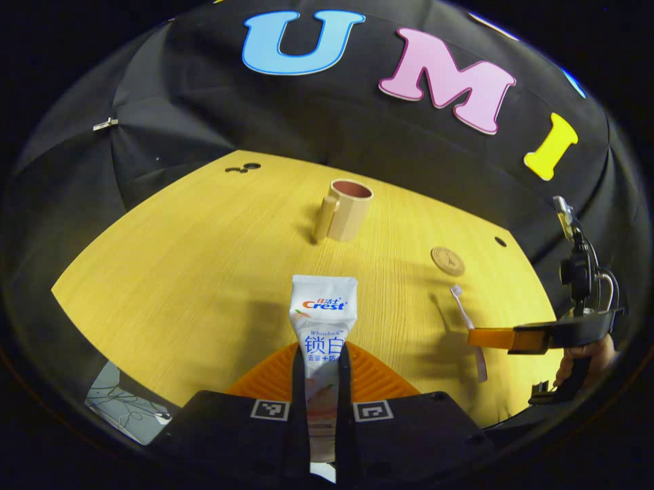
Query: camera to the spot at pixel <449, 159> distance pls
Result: 0.521 m.
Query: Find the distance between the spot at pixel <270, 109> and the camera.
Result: 0.506 m.
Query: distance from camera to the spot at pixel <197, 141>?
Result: 0.568 m.
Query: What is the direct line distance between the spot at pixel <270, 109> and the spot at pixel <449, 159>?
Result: 0.546 m.
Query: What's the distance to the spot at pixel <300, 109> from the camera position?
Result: 0.501 m.
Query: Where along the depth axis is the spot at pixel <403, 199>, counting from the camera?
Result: 0.599 m.
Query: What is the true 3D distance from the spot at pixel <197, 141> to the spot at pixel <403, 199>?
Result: 0.708 m.
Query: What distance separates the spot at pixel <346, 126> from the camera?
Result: 0.526 m.
